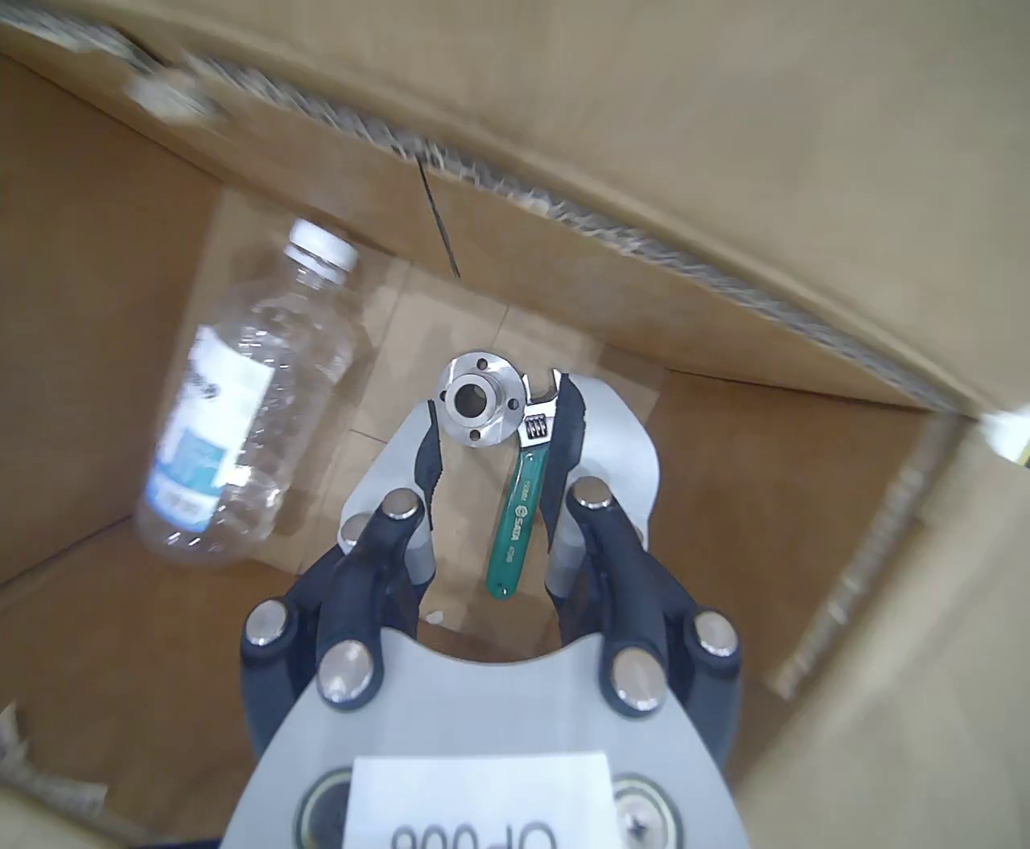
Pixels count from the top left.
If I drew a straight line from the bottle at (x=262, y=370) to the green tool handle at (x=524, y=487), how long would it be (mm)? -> Around 156 mm, point to point.
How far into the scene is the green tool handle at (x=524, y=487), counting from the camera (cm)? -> 24.4 cm.
